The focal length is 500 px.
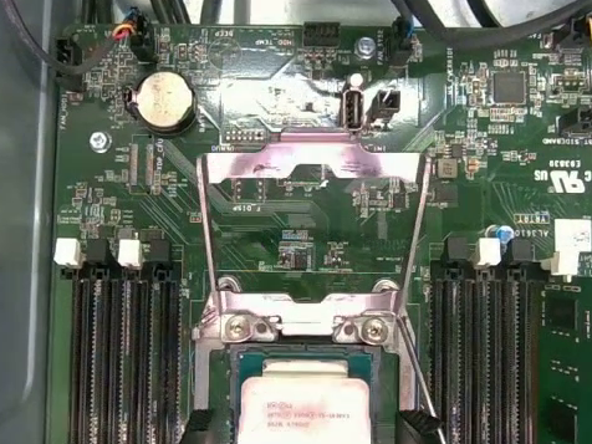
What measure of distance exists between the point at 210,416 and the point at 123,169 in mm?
91

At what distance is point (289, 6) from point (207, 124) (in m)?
0.061

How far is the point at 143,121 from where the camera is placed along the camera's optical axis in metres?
0.173

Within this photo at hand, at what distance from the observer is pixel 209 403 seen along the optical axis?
6.60 inches

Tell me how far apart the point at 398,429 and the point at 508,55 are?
0.136 metres

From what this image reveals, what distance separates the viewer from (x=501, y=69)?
18.2 centimetres

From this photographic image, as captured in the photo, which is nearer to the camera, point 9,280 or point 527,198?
point 9,280

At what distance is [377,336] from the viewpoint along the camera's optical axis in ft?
0.549

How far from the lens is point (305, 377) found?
163mm

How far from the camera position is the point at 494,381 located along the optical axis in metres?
0.169

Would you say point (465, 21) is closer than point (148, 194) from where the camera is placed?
No

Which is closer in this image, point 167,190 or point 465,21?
point 167,190

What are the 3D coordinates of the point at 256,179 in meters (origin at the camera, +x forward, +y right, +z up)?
(0.174, -0.014, 0.015)

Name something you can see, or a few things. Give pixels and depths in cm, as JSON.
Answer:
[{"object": "coin battery", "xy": [163, 100], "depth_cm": 17.1}, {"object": "cpu cover", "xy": [312, 152], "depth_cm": 17.5}]

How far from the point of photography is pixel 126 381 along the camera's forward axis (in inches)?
6.56

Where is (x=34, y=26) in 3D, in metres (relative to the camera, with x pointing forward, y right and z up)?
(0.164, -0.088, 0.066)

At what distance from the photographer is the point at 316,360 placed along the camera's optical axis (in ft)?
0.539

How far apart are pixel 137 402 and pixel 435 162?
0.439ft
